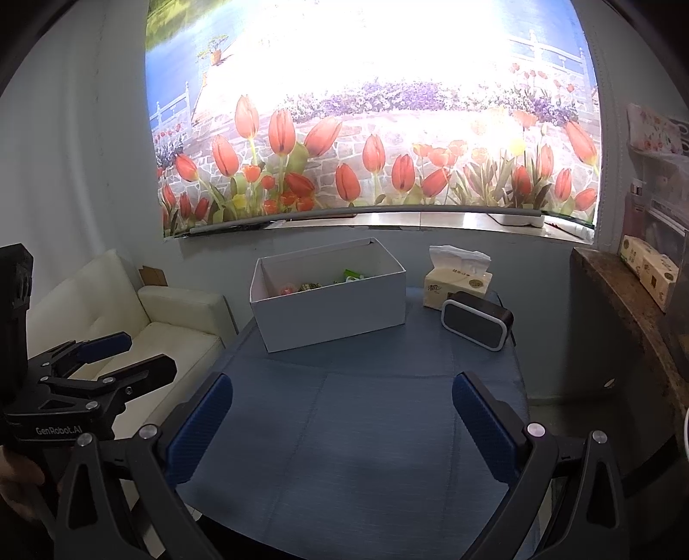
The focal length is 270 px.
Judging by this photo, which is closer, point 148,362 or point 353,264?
point 148,362

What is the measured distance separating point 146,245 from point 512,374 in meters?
1.52

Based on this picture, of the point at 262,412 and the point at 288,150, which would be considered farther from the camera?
the point at 288,150

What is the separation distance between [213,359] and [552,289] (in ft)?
4.10

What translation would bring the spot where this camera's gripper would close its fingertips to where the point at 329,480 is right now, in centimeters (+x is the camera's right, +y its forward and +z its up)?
(-1.5, 15.2, -19.7)

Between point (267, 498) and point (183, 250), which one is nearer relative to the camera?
point (267, 498)

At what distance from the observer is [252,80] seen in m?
0.51

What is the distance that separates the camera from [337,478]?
0.28 metres

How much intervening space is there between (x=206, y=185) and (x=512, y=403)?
96.5 centimetres

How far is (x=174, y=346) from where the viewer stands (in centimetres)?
95.9

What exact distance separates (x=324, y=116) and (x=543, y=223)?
690 mm

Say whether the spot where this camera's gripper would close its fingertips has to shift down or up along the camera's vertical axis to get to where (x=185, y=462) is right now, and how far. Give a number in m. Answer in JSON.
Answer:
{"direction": "down", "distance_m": 0.018}

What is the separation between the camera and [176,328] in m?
1.09

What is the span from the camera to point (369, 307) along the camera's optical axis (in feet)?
1.64

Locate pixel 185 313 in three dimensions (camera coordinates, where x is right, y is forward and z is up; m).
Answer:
(-0.689, 1.040, -0.071)

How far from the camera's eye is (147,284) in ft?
4.01

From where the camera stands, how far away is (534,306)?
65.1 cm

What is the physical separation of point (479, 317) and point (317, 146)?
550mm

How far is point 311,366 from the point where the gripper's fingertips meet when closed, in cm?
35.1

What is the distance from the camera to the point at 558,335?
2.178 feet

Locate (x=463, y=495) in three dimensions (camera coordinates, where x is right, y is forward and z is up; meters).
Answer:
(0.151, 0.232, -0.242)

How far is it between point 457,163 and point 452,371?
1.598ft

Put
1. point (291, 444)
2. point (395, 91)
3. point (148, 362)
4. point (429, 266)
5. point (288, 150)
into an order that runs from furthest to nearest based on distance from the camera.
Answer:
point (429, 266) > point (288, 150) > point (395, 91) > point (291, 444) > point (148, 362)

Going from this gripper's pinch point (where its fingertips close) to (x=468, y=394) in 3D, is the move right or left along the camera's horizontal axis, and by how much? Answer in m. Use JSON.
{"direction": "right", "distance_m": 0.051}

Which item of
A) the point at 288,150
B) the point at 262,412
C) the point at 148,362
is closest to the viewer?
the point at 148,362

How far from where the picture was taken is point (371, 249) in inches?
25.85
